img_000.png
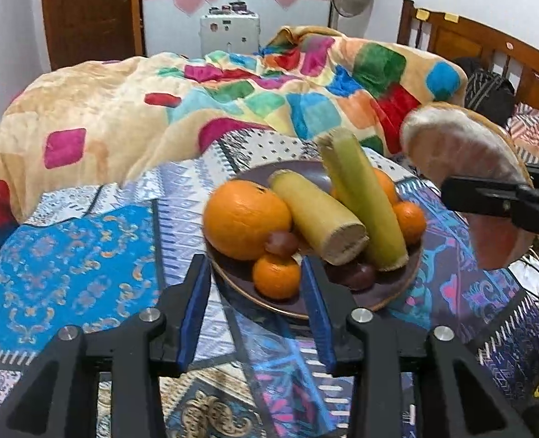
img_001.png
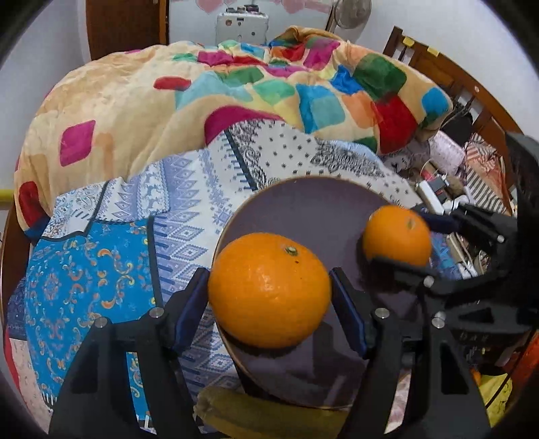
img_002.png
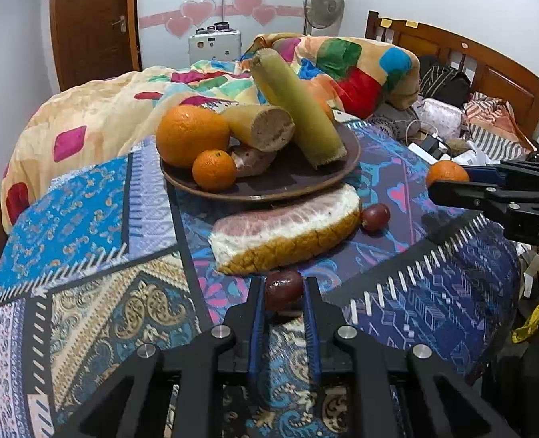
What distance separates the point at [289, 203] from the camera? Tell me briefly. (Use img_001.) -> I'd say 175 mm.
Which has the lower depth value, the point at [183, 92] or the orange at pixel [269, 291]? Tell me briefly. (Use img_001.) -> The orange at pixel [269, 291] is nearer.
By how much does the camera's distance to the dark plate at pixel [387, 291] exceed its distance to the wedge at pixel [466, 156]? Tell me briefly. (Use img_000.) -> I'd say 74 mm.
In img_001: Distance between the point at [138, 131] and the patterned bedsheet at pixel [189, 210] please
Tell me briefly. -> 218 mm
